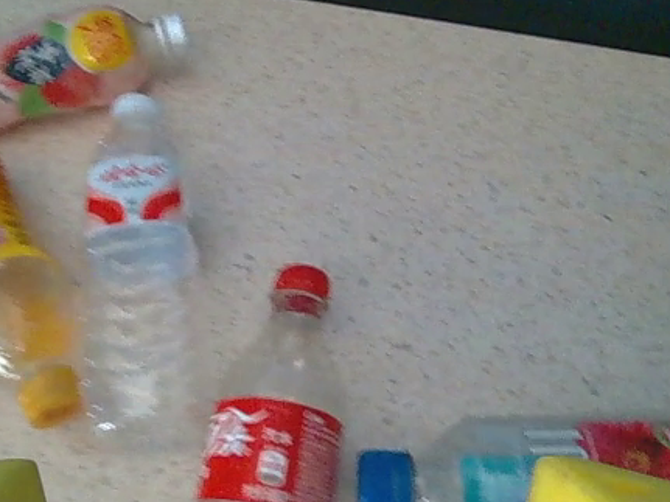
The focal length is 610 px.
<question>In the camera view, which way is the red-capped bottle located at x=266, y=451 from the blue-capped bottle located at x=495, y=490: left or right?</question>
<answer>left</answer>
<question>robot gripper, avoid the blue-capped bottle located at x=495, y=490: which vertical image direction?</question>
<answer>up</answer>
